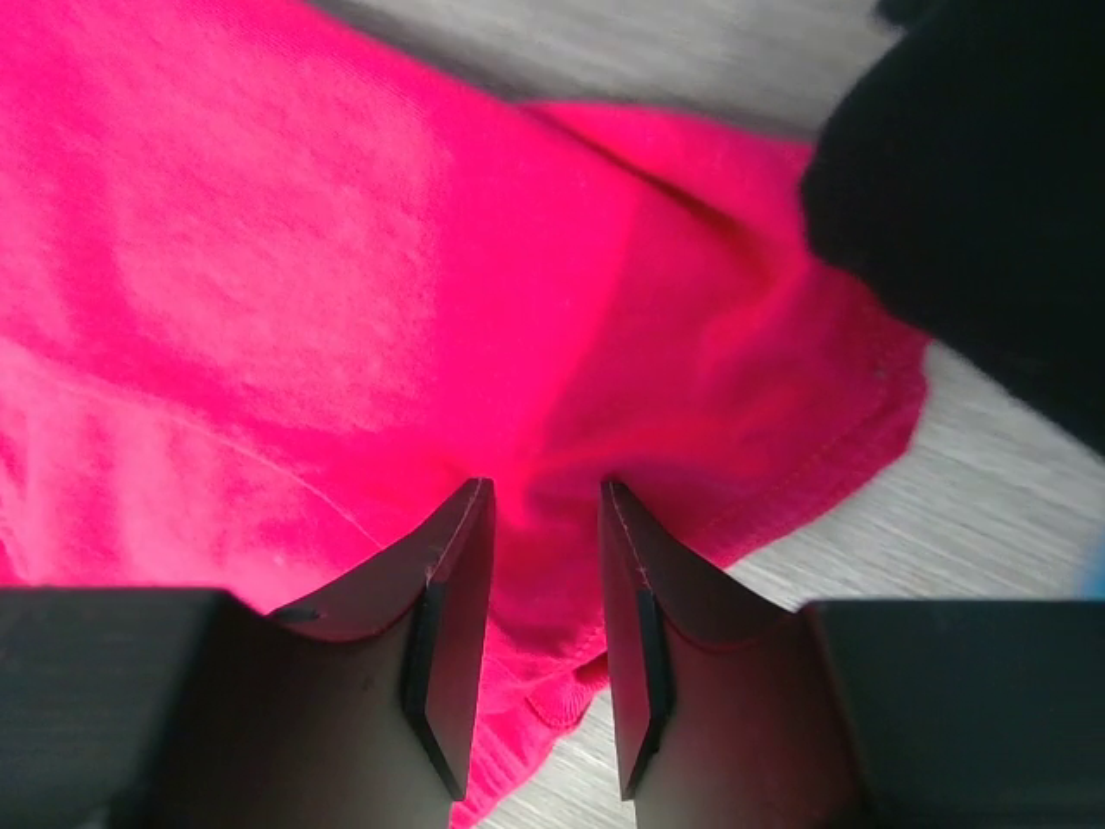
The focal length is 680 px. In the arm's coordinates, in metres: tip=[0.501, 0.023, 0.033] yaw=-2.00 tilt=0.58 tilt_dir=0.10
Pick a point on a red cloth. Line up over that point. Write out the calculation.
Red cloth: at (320, 284)
Where the gripper would land: (549, 486)
Offset right in the picture ~ -0.054 m
Offset up in the picture ~ 0.042 m
Picture right, in the arm's axes = (cos(yaw), sin(yaw)) = (cos(-2.00), sin(-2.00)) = (-0.416, -0.909)
Picture up, in the arm's axes = (-sin(yaw), cos(yaw)) = (0.909, -0.416)
Move = offset right * picture right + offset up * picture up = -0.054 * (-0.416, -0.909) + 0.042 * (0.909, -0.416) = (0.061, 0.032) m
New position = tip + move = (0.501, 0.023) + (0.061, 0.032) = (0.562, 0.055) m
Distance to move = sqrt(0.061**2 + 0.032**2) = 0.069 m
Lined up before the move (within 0.02 m)? 0.069 >= 0.02, so no
